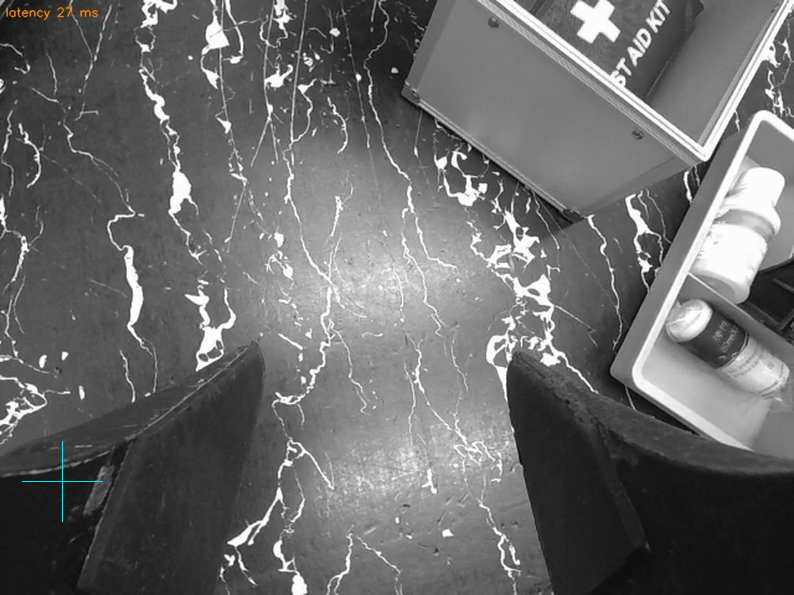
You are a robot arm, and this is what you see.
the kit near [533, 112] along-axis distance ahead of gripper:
18.2cm.
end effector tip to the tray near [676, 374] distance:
29.8cm.
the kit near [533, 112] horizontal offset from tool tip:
8.4cm to the right.
